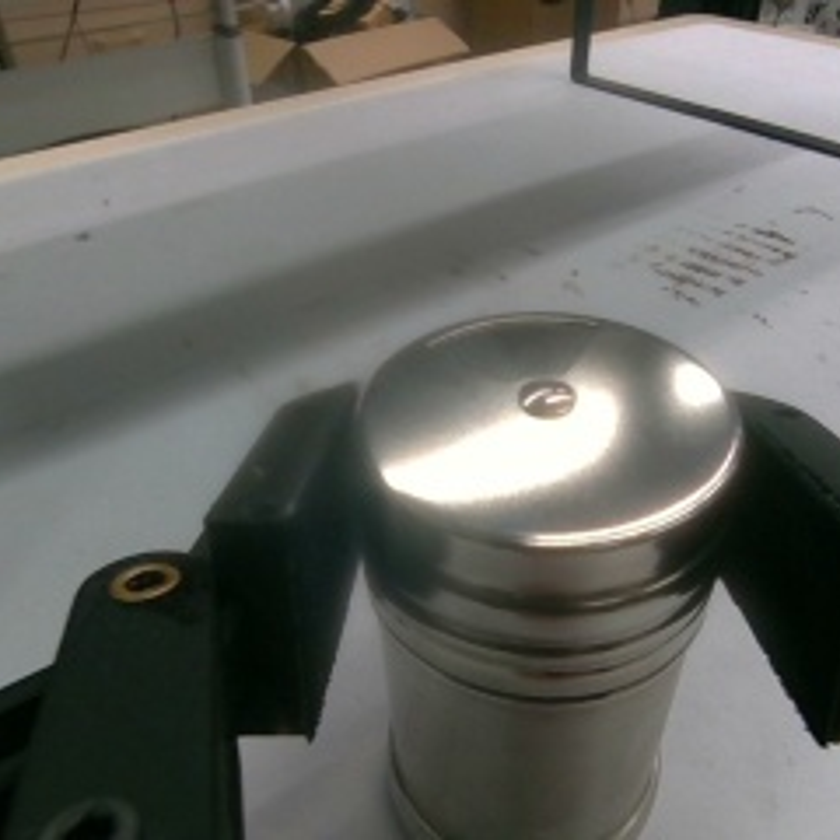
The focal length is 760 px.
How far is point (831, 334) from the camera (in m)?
0.238
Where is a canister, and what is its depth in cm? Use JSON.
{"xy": [547, 428], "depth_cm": 7.7}
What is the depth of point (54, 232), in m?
0.298
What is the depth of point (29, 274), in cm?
27.1
